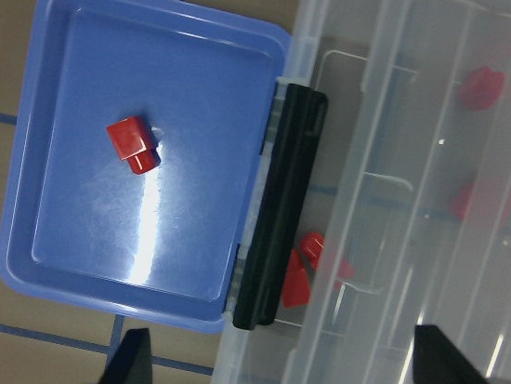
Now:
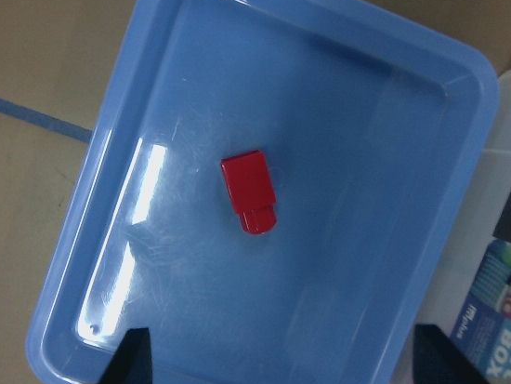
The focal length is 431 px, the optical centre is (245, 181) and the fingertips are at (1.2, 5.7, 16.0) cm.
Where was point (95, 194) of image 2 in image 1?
[27, 158]
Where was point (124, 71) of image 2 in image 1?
[31, 74]
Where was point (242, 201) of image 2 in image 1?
[126, 151]
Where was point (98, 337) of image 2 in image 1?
[49, 258]
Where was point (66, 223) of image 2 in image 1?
[9, 179]
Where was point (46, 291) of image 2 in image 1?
[4, 224]
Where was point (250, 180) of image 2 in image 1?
[128, 137]
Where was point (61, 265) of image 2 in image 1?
[11, 206]
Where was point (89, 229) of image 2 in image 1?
[28, 183]
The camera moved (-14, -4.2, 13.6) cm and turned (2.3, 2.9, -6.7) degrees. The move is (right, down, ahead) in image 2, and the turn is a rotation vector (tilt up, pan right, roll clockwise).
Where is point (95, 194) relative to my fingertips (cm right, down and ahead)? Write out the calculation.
In image 1: (27, 158)
Lens distortion: small
Without the rotation = (27, 158) rotated by (-2.3, -2.9, 6.7) degrees = (3, 148)
Parallax in x = 3 - 95 = -92 px
Pixels from centre = 3 - 245 = -242 px
Depth = (focal length × move right - pixels from centre × move ahead) / parallax = (431 × (-14) - (-242) × 13.6) / (-92) = (-6034 - (-3291.2)) / (-92) = -2742.8 / (-92) = 29.8 cm
Right of the camera = (x - centre x) × depth / focal length = (95 - 245) × 29.8 / 431 = -10.4 cm
Down from the camera = (y - centre y) × depth / focal length = (194 - 181) × 29.8 / 431 = 0.9 cm
Offset = (right, down, depth) - fingertips = (-10.4, 0.9, 29.8) - (1.2, 5.7, 16.0) = (-11.6, -4.8, 13.8) cm
Would closing now pinch that exact spot? no
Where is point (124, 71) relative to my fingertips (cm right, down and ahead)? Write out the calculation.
In image 1: (31, 74)
Lens distortion: small
Without the rotation = (31, 74) rotated by (-2.3, -2.9, 6.7) degrees = (19, 64)
Parallax in x = 19 - 124 = -105 px
Pixels from centre = 19 - 245 = -226 px
Depth = (focal length × move right - pixels from centre × move ahead) / parallax = (431 × (-14) - (-226) × 13.6) / (-105) = (-6034 - (-3073.6)) / (-105) = -2960.4 / (-105) = 28.2 cm
Right of the camera = (x - centre x) × depth / focal length = (124 - 245) × 28.2 / 431 = -7.9 cm
Down from the camera = (y - centre y) × depth / focal length = (71 - 181) × 28.2 / 431 = -7.2 cm
Offset = (right, down, depth) - fingertips = (-7.9, -7.2, 28.2) - (1.2, 5.7, 16.0) = (-9.1, -12.9, 12.2) cm
Would closing now pinch that exact spot? no
